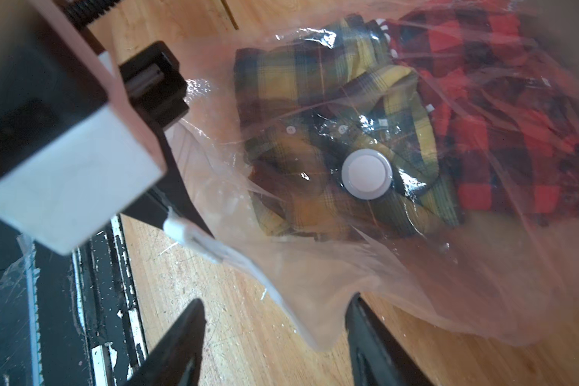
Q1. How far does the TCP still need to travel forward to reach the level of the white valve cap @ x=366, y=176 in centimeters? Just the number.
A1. 22.0

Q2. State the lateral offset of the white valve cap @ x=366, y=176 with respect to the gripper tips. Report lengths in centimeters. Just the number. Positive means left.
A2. -11.2

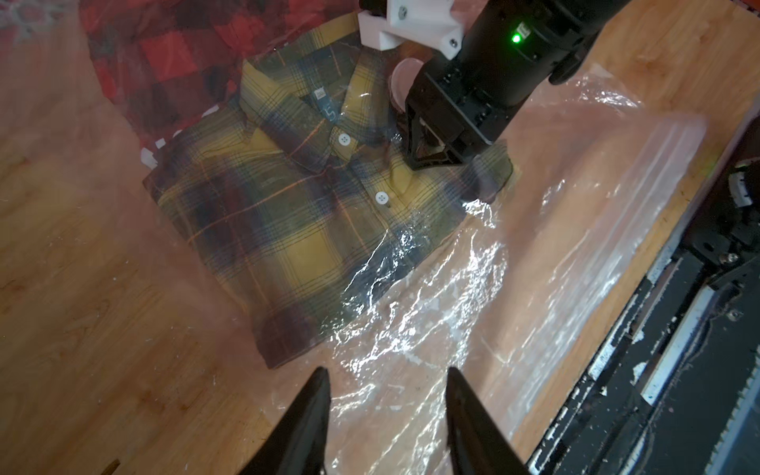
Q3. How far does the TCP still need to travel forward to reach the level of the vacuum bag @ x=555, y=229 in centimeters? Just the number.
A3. 18.8

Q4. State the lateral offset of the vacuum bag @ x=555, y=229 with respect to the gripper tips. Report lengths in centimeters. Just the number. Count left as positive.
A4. -18.1

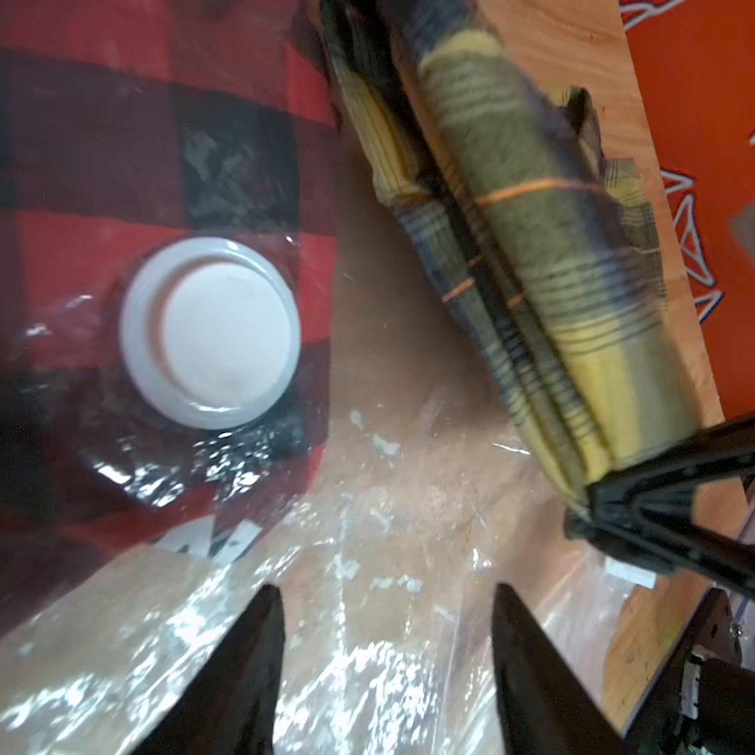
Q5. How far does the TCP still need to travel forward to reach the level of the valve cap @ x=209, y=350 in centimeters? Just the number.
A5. 4.8

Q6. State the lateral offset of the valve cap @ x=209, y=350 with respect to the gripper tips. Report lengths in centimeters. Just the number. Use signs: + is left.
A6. 5.0

